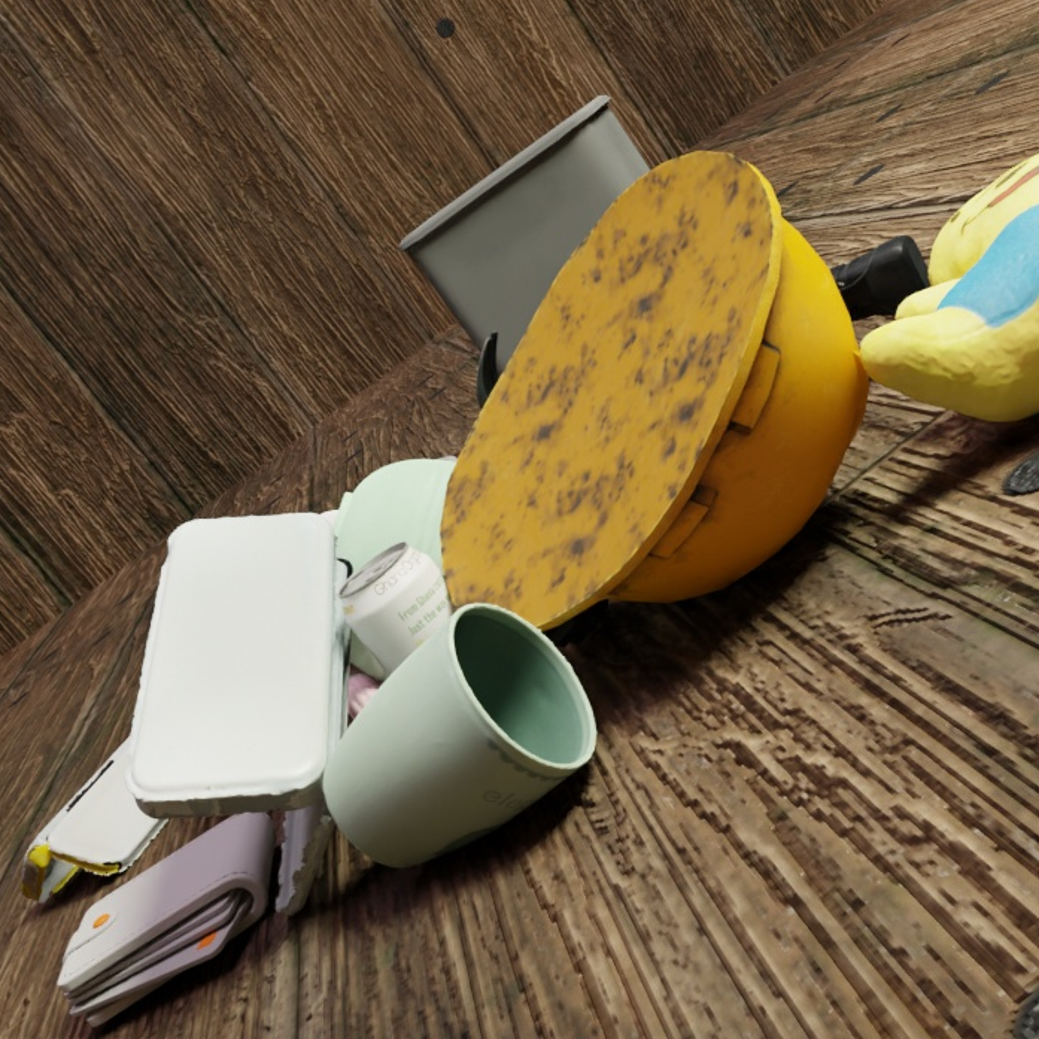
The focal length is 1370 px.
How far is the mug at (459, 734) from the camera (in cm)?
61.1
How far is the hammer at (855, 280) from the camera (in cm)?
86.4
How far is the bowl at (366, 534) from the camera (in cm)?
85.0
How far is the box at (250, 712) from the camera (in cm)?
71.6
